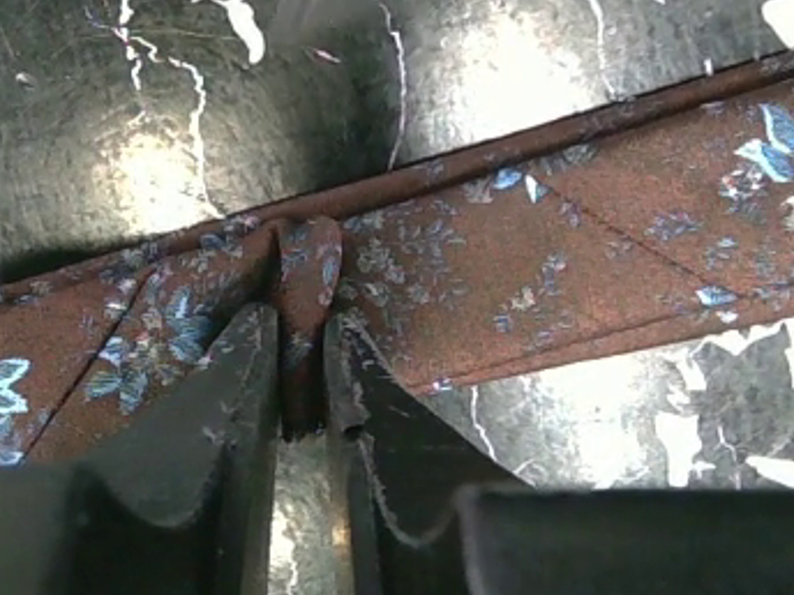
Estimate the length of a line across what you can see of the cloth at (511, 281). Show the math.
Real size ≈ 4.0 cm
Edges: (471, 149), (537, 368)
Size in pixels = √((537 − 471)² + (368 − 149)²) = 229 px
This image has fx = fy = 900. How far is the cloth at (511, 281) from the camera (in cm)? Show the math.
Distance from the camera = focal length × real size / size in pixels = 900 × 4.0 / 229 = 15.7 cm
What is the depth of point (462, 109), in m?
0.152
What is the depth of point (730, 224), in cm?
14.8
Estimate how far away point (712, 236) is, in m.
0.149
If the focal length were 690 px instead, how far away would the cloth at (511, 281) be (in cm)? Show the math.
Distance from the camera = focal length × real size / size in pixels = 690 × 4.0 / 229 = 12.1 cm
